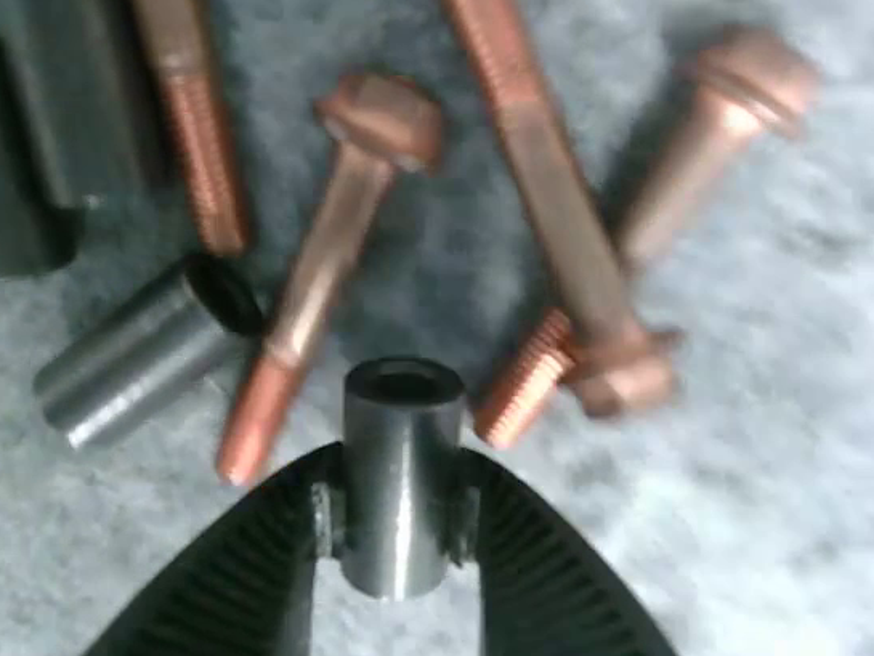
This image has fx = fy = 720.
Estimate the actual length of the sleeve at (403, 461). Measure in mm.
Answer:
~38 mm
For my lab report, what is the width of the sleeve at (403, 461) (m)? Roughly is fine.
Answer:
~0.02 m
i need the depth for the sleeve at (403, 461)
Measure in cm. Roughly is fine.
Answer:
~11 cm
